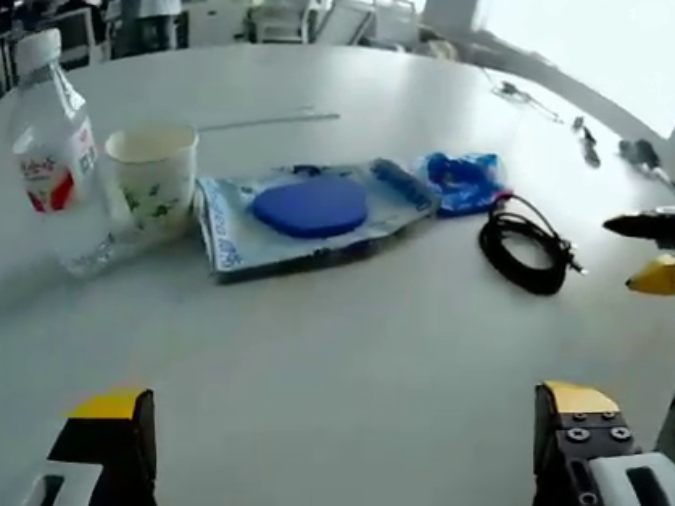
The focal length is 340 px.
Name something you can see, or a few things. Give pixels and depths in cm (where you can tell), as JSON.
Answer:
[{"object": "bottle", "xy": [52, 126], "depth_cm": 13.7}, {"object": "blue pouch", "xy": [463, 181], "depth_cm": 37.8}, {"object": "coiled black cable", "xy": [527, 250]}, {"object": "white table", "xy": [398, 334], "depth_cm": 22.7}, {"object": "clear packet", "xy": [310, 213]}, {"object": "paper cup", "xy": [152, 178], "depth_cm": 20.3}]

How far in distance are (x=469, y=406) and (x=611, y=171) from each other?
0.833 m

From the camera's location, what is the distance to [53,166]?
148 mm

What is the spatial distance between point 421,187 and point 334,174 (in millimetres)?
90

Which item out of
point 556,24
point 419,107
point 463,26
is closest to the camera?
point 419,107

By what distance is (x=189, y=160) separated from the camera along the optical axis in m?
0.217

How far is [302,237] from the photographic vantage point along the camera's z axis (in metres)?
0.272

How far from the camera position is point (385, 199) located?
32.7 centimetres

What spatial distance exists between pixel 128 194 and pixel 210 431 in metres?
0.172

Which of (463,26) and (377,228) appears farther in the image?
(463,26)

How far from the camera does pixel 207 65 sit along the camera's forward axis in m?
0.654

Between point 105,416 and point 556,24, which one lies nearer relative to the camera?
point 105,416

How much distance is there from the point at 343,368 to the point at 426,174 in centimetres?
21.8

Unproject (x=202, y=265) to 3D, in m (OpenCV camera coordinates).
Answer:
(-0.102, 0.009, 0.243)

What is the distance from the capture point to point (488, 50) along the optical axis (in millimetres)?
1918

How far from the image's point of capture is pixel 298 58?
772 millimetres

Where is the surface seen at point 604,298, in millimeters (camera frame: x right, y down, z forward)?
(294, 52, 289)

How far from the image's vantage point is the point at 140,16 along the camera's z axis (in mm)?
1738
